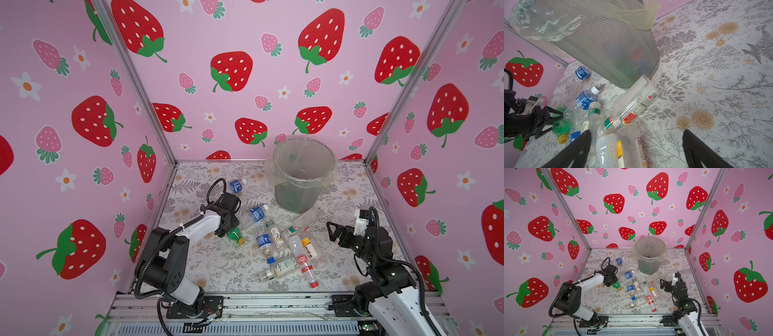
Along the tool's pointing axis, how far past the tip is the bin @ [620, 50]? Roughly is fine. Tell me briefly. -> 153 millimeters or so.
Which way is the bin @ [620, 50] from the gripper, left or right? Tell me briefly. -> Left!
